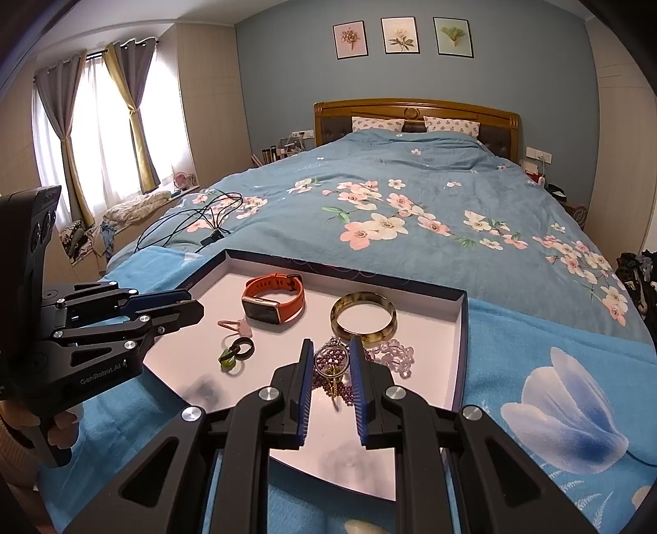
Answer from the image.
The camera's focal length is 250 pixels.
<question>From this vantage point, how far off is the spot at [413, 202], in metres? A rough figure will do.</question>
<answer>approx. 0.7 m</answer>
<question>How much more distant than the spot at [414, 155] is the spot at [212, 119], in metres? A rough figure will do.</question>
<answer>approx. 0.7 m</answer>
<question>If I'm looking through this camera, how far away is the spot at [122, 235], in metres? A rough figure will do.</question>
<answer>approx. 1.5 m</answer>
